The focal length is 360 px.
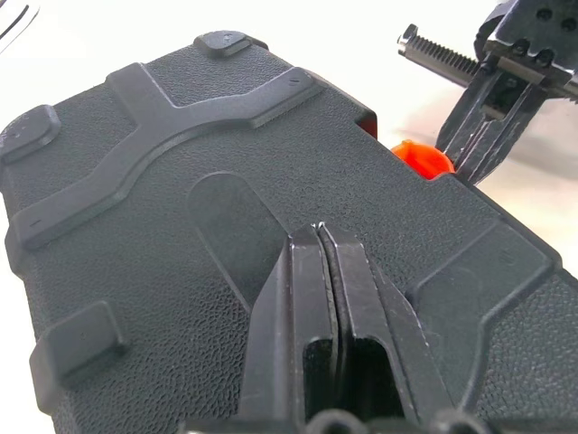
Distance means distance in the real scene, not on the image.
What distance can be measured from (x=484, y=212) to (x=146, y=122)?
12.5 cm

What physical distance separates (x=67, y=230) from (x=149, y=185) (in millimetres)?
30

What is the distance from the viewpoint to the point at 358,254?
0.080 metres

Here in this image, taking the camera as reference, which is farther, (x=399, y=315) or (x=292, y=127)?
(x=292, y=127)

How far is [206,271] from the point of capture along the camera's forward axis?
104mm

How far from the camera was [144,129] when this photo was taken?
0.452 ft

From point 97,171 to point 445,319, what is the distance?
0.123m

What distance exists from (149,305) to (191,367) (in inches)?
0.87

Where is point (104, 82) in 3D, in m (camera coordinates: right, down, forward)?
(-0.086, -0.063, 0.165)

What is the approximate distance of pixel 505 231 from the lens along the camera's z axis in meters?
0.103

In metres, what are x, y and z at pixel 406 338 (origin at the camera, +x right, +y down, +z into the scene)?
(0.020, 0.020, 0.060)

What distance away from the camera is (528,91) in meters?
0.142

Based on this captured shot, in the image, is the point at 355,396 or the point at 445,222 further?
the point at 445,222

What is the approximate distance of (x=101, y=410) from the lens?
87mm

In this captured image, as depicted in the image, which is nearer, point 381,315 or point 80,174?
point 381,315

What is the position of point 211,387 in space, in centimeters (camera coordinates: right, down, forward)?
(-1.9, 4.1, 8.7)

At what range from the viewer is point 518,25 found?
135mm

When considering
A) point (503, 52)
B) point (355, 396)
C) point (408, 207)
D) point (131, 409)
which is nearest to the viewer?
point (355, 396)

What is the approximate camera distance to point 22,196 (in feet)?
0.426

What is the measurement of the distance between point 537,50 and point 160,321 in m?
0.164

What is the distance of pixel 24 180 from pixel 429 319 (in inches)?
5.86

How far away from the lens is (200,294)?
0.329 feet

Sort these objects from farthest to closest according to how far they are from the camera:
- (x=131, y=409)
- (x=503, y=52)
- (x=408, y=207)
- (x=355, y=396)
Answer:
(x=503, y=52) > (x=408, y=207) > (x=131, y=409) > (x=355, y=396)
